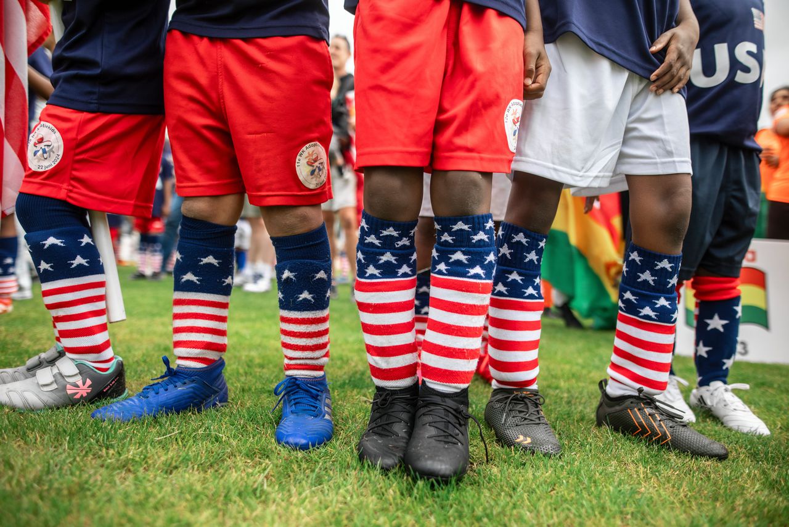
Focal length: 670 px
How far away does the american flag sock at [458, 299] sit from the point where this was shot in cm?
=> 86.2
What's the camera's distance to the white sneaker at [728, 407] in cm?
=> 120.2
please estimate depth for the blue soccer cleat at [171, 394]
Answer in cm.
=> 98.6
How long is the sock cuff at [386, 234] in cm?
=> 7.4
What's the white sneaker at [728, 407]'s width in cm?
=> 7.9
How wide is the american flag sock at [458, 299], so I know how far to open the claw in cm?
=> 7.6
